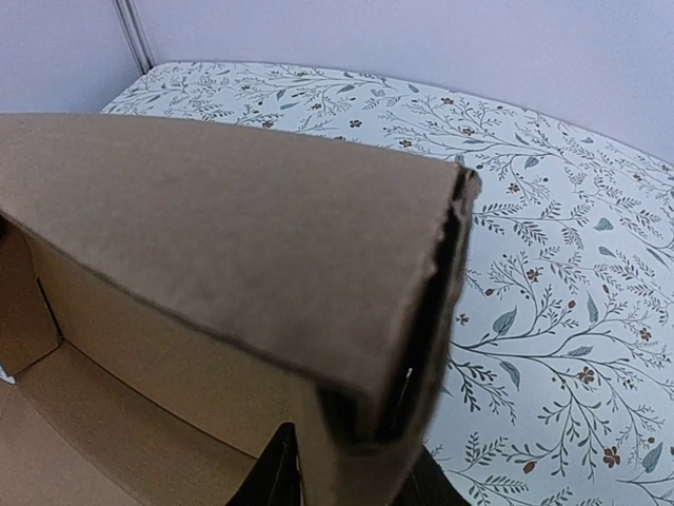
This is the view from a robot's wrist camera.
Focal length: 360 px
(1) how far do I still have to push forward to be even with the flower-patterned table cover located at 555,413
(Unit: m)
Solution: 0.090 meters
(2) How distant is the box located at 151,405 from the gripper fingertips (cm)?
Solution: 17.2 centimeters
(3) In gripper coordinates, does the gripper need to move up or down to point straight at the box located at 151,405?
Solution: down
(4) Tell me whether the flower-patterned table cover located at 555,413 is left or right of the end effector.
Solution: right
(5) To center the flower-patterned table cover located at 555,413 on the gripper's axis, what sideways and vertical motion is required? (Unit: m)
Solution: right: 0.171 meters, then down: 0.126 meters
